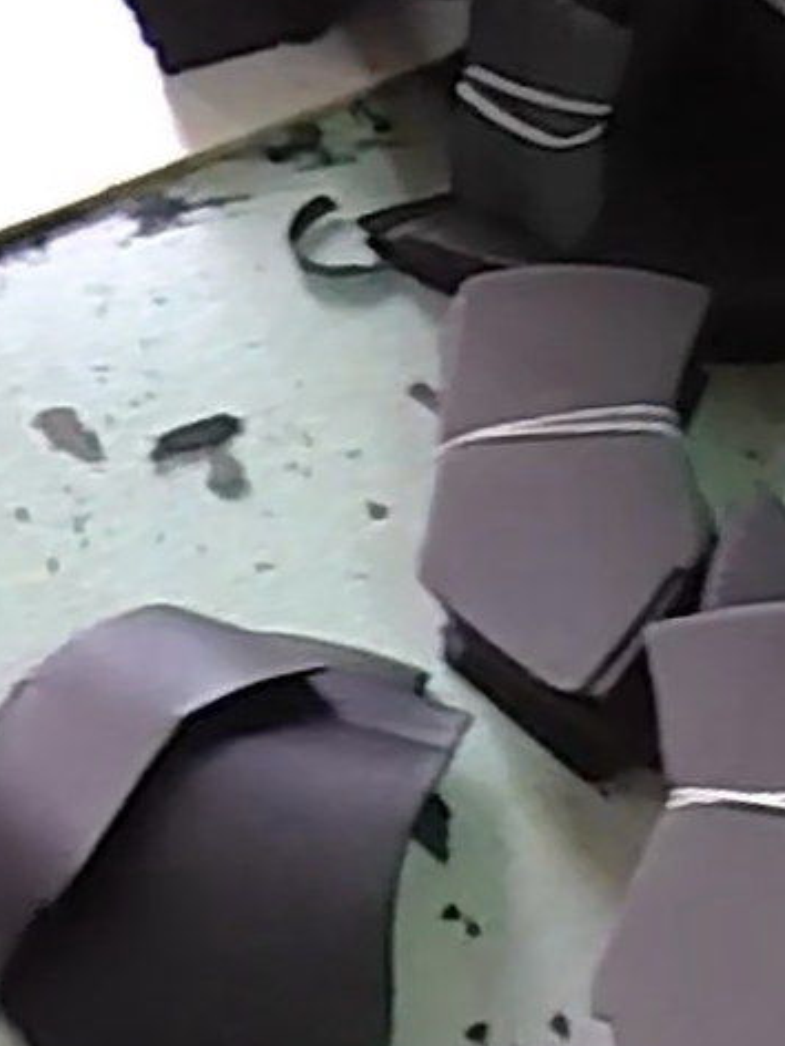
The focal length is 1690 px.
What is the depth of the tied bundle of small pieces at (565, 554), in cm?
50.6
